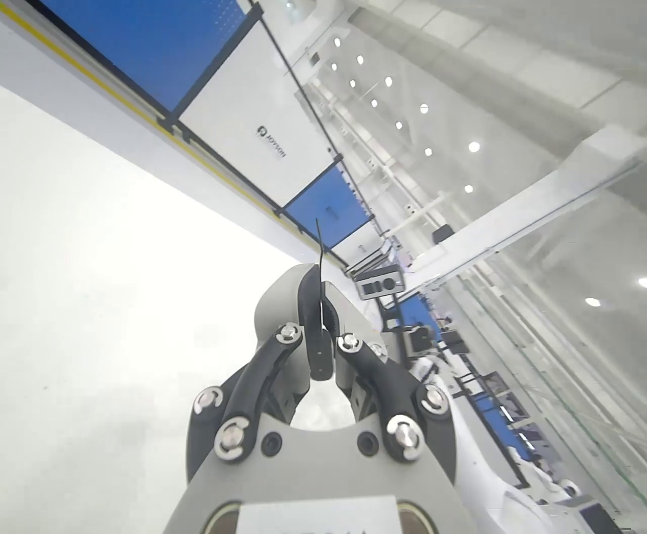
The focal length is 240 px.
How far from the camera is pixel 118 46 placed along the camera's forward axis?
4.735ft

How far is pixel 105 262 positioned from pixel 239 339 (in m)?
0.21

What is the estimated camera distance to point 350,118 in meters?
4.98

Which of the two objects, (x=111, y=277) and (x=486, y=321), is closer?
(x=111, y=277)

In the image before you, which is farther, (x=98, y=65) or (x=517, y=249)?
(x=517, y=249)

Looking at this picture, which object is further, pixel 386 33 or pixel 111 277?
pixel 386 33

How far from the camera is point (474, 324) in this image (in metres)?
4.67

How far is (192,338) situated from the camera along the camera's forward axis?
31.5 centimetres

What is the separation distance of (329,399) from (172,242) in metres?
0.44

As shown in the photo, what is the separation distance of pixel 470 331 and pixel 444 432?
561.8 centimetres

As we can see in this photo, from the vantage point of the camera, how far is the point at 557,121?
2.37 meters

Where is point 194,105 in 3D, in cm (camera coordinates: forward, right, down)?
(170.6, -93.6, -133.1)

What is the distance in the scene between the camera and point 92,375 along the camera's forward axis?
204 mm

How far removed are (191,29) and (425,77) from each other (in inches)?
139.88

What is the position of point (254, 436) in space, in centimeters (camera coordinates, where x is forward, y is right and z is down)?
(6.0, -1.7, 4.1)

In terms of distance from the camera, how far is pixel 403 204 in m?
4.80

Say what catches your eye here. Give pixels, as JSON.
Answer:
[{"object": "zip tie", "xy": [321, 270]}]

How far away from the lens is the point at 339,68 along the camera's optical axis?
4.85 meters
